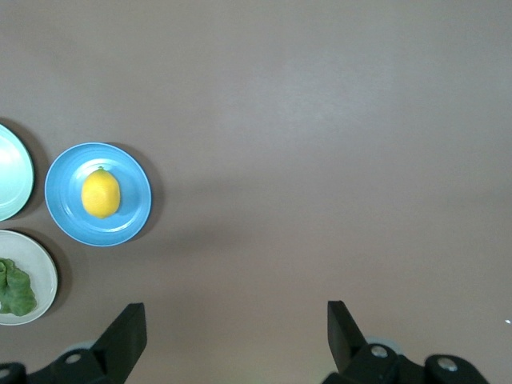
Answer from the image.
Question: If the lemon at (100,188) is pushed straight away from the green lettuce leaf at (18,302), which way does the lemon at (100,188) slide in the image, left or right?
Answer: right

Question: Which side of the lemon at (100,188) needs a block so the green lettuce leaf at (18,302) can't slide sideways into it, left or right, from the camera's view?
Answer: left

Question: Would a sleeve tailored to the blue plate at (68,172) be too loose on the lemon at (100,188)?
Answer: yes

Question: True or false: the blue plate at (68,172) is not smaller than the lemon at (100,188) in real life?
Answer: true

